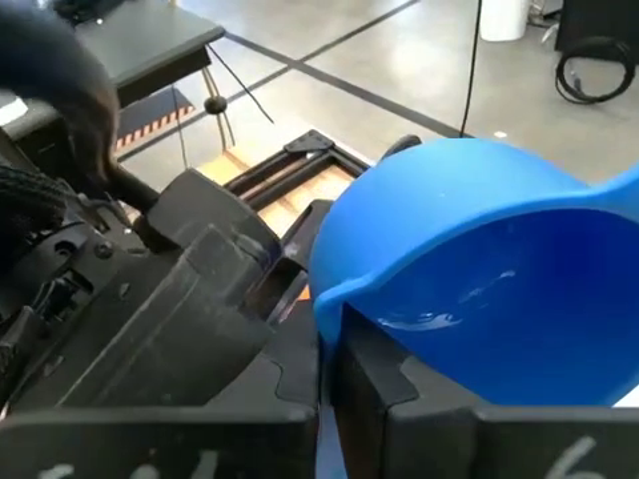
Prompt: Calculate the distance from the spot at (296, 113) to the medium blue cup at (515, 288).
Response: around 2.38 meters

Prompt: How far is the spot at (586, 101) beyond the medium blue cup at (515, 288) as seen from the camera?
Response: around 1.91 meters

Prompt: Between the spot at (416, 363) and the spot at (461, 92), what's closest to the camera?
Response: the spot at (416, 363)

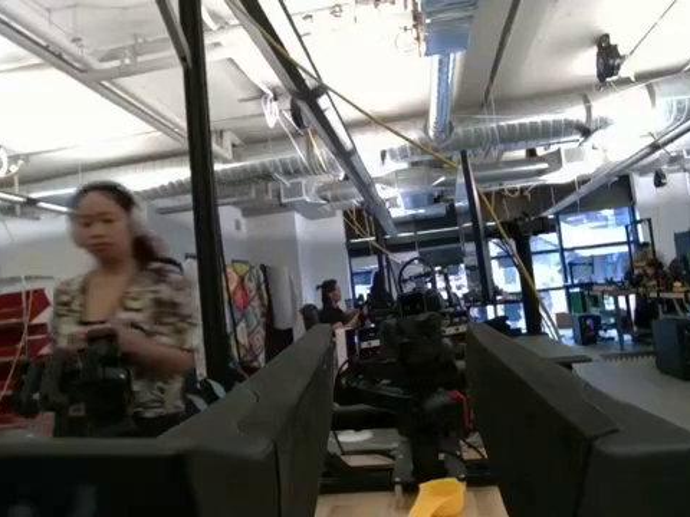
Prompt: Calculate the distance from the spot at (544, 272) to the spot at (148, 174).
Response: around 4.70 meters

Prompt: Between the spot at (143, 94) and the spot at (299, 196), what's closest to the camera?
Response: the spot at (143, 94)

